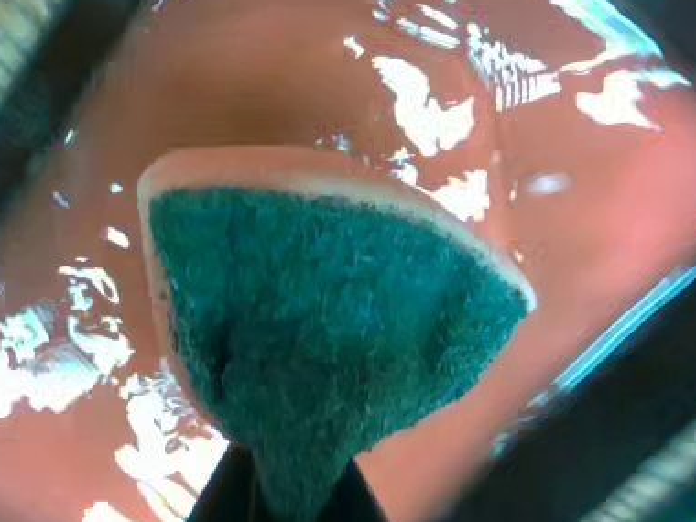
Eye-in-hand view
depth at the spot at pixel (96, 79) (cm) ... 15.1
depth of the spot at pixel (458, 176) (cm) ... 17.4
the spot at pixel (641, 447) camera range (cm) ... 18.3
